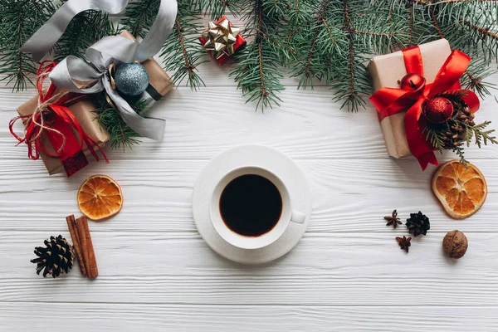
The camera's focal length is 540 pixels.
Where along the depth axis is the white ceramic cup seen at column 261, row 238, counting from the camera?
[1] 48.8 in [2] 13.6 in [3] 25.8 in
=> [3] 25.8 in
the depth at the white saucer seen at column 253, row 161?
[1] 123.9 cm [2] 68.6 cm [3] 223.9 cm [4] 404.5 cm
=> [2] 68.6 cm
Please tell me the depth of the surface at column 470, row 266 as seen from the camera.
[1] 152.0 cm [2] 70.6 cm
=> [2] 70.6 cm
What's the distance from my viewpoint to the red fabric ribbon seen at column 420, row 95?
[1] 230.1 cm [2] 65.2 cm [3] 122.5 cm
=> [2] 65.2 cm
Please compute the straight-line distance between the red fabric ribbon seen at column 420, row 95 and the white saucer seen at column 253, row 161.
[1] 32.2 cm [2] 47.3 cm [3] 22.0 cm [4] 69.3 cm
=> [3] 22.0 cm
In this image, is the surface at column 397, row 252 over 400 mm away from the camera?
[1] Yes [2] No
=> [1] Yes
